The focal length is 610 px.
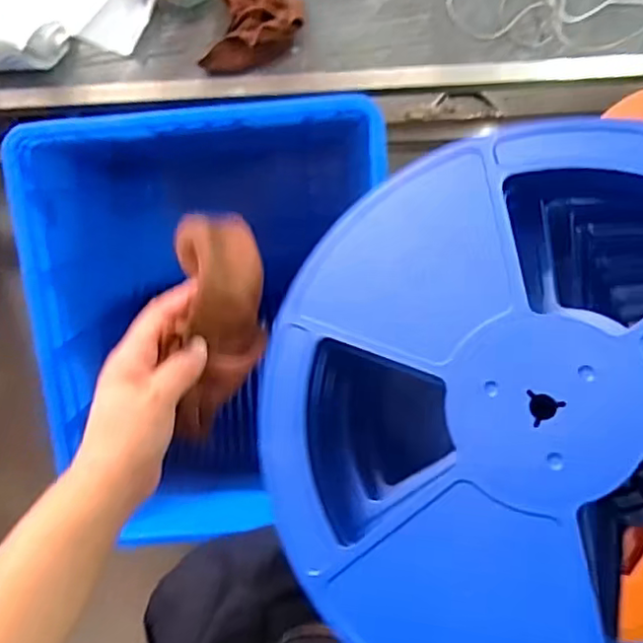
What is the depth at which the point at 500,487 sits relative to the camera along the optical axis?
0.324 m

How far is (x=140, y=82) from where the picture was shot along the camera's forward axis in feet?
2.793

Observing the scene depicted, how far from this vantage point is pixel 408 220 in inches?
15.00

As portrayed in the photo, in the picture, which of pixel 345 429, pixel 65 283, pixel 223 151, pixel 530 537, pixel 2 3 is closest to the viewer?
pixel 530 537

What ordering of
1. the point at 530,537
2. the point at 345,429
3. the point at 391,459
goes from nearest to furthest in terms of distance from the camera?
the point at 530,537, the point at 345,429, the point at 391,459

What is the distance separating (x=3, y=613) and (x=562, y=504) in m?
0.289

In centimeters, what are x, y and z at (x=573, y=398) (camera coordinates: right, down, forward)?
(12.9, 4.0, 32.1)

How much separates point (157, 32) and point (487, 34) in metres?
0.445

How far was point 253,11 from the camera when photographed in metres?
0.781

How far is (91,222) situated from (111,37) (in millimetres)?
274

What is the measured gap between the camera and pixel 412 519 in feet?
1.113

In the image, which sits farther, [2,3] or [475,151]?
[2,3]

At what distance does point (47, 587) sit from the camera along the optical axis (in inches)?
12.96

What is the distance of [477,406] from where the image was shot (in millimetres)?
338

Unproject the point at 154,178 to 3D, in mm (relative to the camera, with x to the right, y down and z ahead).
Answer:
(-319, -274, 1154)

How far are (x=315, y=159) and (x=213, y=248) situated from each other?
0.772 m

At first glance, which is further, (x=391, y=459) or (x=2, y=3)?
(x=2, y=3)

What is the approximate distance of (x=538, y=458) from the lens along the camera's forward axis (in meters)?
0.320

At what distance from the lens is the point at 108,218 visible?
3.255ft

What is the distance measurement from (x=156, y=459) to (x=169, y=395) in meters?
0.041

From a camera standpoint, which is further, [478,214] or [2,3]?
[2,3]

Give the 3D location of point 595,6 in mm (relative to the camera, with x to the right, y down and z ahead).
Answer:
(364, -421, 834)
